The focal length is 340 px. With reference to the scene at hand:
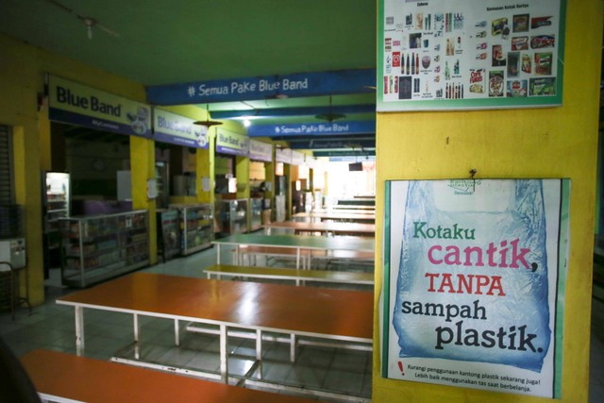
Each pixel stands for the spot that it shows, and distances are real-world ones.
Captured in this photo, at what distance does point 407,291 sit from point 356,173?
23.4m

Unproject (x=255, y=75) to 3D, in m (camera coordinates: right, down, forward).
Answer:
(-0.84, -2.27, 6.13)

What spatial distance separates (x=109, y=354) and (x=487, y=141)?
146 inches

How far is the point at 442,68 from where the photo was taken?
1174 millimetres

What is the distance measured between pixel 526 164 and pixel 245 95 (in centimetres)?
571

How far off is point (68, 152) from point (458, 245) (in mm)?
12246

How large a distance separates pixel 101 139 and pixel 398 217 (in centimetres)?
1221

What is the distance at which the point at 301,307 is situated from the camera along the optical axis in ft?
8.26

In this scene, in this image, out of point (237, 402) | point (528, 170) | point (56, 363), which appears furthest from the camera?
point (56, 363)

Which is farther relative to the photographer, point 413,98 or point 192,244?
point 192,244

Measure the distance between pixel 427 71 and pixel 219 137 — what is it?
8.80 m

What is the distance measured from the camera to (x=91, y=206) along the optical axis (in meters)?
8.11

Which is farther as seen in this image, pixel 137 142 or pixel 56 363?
pixel 137 142

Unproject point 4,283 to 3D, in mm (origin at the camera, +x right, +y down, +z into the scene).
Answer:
(-3863, 1065, 4441)

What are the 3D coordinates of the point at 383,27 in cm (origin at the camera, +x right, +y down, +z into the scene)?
(29, -61, 120)

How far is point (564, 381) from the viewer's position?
3.91 feet

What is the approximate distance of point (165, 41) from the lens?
183 inches

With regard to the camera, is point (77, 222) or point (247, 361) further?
point (77, 222)

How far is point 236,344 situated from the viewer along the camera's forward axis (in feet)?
11.9

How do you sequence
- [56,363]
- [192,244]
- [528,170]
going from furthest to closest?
[192,244] → [56,363] → [528,170]

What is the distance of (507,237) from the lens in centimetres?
118

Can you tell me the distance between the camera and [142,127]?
6773mm

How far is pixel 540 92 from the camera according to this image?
1.13 metres
